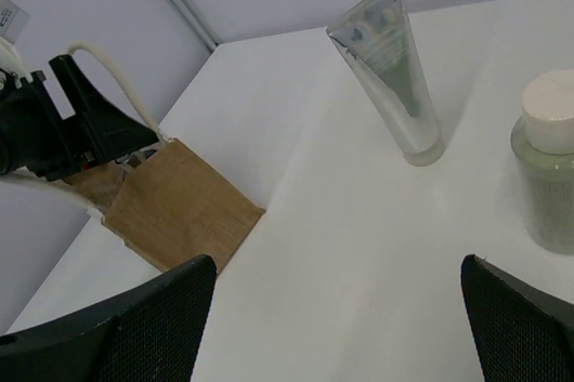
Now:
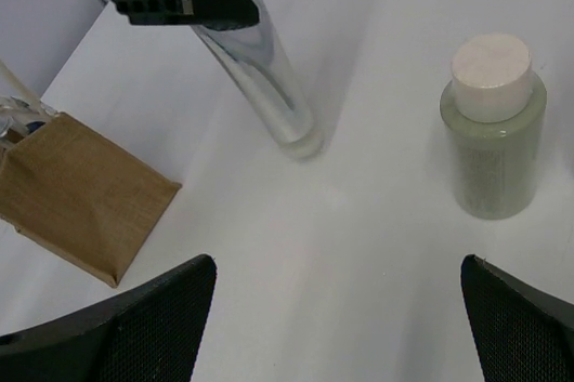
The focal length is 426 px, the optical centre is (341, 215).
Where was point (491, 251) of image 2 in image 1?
[565, 287]
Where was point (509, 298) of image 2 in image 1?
on the gripper
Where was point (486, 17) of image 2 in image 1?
[566, 55]
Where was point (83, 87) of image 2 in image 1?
[188, 122]
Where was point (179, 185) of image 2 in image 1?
[263, 210]
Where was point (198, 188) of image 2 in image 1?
[280, 214]
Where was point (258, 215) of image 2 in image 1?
[333, 240]
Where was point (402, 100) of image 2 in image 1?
[476, 135]
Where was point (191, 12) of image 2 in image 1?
moved
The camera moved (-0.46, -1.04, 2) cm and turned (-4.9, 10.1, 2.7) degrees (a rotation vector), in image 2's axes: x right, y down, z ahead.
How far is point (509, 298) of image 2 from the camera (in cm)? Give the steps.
In image 1: it moves with the camera, so can't triangulate
Estimated depth ≈ 10.6 cm
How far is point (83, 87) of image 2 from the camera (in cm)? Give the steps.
In image 1: (188, 122)
Lens distortion: small
Without the rotation = (188, 122) rotated by (4.9, -10.1, -2.7) degrees = (86, 83)
Shift in y = 83 - 87 = -4 px, too small to triangulate
Estimated depth ≈ 69.0 cm
